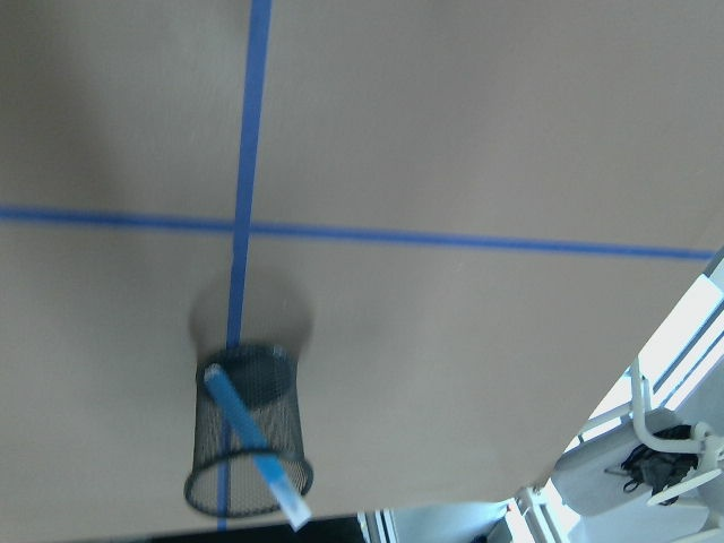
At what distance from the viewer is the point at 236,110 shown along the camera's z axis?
0.30 metres

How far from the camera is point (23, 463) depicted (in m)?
0.46

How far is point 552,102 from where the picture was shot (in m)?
0.33

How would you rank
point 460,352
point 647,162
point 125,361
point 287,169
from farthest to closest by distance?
point 460,352 > point 125,361 > point 647,162 > point 287,169

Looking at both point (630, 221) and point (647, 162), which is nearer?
point (647, 162)

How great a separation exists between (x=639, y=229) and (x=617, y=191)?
0.05 metres

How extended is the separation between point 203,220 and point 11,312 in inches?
5.98

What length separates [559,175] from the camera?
367 mm

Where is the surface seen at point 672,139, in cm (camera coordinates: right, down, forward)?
(21.6, -9.1, 36.3)

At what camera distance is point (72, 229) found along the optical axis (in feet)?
1.07

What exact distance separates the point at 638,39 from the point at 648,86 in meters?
0.04

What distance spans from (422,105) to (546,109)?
0.08 metres

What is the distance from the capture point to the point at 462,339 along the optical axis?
0.46 m

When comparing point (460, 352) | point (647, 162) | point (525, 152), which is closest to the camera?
point (525, 152)

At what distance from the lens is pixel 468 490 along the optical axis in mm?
654

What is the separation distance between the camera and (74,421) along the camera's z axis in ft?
1.45

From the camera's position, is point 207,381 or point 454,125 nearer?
point 454,125

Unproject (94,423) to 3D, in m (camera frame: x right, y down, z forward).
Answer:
(-0.230, 0.132, 0.448)

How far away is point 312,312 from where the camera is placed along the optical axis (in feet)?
1.34

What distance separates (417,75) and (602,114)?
131 mm

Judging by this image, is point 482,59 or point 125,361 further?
point 125,361

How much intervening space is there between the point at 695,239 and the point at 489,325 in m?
0.18

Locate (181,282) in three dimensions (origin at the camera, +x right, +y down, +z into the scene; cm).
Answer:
(-12.7, 0.9, 36.7)
